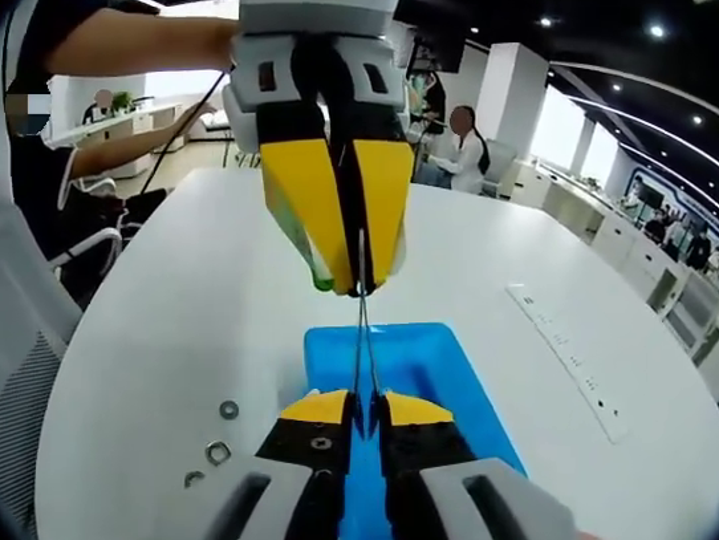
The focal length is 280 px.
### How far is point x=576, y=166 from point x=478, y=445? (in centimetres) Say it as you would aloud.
Six hundred eleven centimetres.

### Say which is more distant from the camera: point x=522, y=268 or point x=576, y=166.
Point x=576, y=166.

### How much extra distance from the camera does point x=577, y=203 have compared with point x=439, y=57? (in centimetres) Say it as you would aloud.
One hundred four centimetres.

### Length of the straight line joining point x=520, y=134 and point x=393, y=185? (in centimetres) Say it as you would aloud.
Four hundred forty-three centimetres.

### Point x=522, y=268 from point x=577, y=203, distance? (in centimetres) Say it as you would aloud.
Two hundred ninety-three centimetres.

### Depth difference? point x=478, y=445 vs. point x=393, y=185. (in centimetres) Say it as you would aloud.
Eight centimetres.

